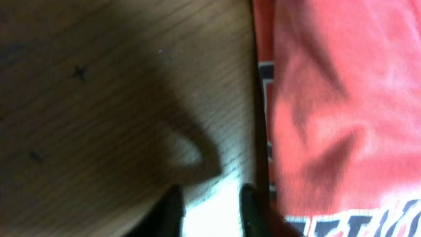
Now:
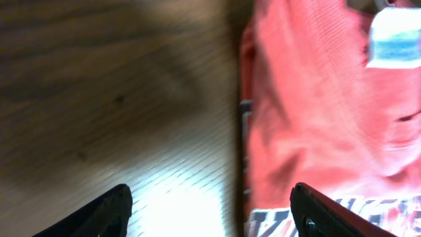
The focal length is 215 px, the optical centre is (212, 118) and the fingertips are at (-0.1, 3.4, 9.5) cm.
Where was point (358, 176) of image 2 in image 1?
out of view
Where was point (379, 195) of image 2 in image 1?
out of view
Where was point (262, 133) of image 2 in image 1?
[293, 108]
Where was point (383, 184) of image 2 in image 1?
out of view
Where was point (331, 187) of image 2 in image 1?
[405, 186]
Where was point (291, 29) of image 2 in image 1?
out of view
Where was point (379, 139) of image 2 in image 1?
out of view
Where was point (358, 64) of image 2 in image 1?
out of view
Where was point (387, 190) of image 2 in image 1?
out of view
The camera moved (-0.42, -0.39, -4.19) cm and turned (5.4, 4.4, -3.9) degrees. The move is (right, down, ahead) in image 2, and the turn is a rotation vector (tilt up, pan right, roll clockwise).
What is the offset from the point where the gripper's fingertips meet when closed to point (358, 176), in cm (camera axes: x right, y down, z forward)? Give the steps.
In image 1: out of view, so can't triangulate
Depth by eye ≈ 14.2 cm
Right of the camera ≈ 9.8 cm
Down from the camera ≈ 3.9 cm
From the fingertips = (right, down, depth) - fingertips = (9.8, 3.9, 14.2) - (-0.1, 3.4, 9.5) = (9.9, 0.5, 4.7) cm
Would closing now pinch that exact spot? no
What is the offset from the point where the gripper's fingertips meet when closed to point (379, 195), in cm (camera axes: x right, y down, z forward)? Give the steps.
In image 1: out of view, so can't triangulate
Depth by eye ≈ 14.8 cm
Right of the camera ≈ 11.7 cm
Down from the camera ≈ 5.4 cm
From the fingertips = (right, down, depth) - fingertips = (11.7, 5.4, 14.8) - (-0.1, 3.4, 9.5) = (11.8, 2.0, 5.3) cm
Would closing now pinch that exact spot? no
